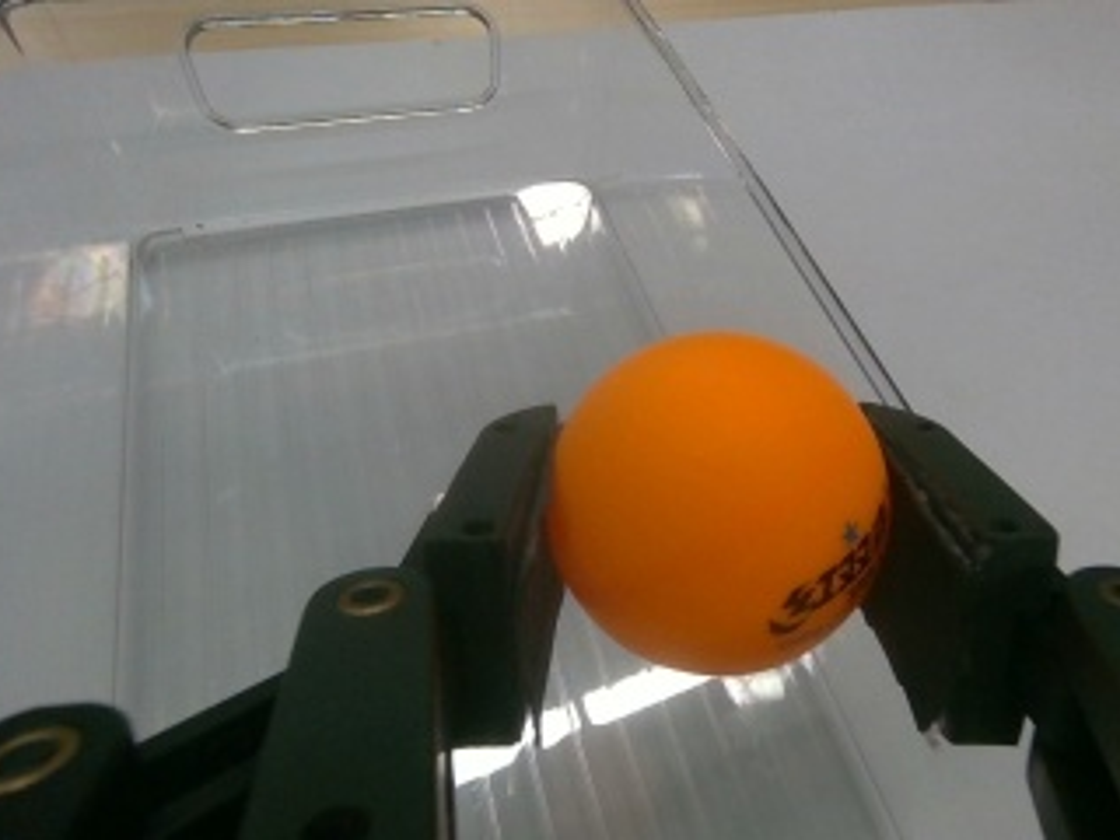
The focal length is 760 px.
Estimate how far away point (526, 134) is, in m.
0.289
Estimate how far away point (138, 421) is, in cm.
20.1
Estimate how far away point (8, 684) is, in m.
0.161
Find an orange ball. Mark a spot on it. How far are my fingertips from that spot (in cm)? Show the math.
Where the fingertips would meet: pixel (703, 463), depth ≈ 11.2 cm
Orange ball: pixel (719, 516), depth ≈ 6.6 cm
Forward = object depth - fingertip depth = 6.6 - 11.2 = -4.6 cm
Right of the fingertips ≈ -0.3 cm
Down from the fingertips ≈ 0.2 cm
Distance = √(forward² + right² + down²) = √((-4.6)² + (-0.3)² + 0.2²) = 4.6 cm
